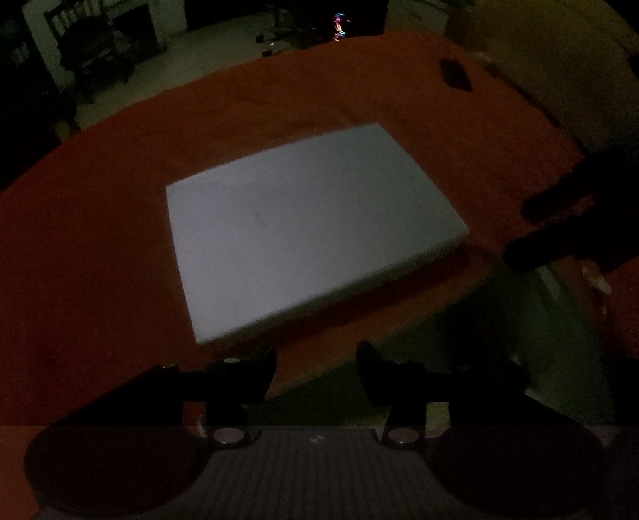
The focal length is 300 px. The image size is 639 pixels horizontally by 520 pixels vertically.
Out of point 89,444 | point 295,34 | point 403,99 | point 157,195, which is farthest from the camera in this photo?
point 295,34

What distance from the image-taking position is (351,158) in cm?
40.3

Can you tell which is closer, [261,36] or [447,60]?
[447,60]

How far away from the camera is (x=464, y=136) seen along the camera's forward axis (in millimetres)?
501

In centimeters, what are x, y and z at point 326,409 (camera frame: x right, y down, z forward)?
(1.1, 13.6, 29.7)

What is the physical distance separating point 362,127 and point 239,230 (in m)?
0.265

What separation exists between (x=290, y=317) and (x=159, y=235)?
0.771 feet

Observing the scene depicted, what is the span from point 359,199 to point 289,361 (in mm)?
214

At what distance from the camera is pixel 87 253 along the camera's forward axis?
378mm

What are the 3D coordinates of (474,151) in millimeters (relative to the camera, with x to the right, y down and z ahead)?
(306, -250, 484)

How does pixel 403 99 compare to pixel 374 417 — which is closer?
pixel 374 417

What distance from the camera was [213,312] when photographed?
30.6 centimetres

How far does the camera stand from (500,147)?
497mm

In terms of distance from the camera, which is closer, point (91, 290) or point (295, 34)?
point (91, 290)

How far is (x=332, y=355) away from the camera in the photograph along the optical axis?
1.067 ft

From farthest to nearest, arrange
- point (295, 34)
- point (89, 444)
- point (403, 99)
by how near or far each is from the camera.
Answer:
1. point (295, 34)
2. point (403, 99)
3. point (89, 444)

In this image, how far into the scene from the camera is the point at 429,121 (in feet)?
1.690

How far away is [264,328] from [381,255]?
15.3 centimetres

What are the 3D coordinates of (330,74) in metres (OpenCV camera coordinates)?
(0.032, -0.483, 0.584)

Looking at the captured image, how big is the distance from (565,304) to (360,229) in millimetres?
252

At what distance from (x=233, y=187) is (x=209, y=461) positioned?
0.378 m

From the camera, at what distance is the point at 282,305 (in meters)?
0.308

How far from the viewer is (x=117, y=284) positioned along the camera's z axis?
35.8cm
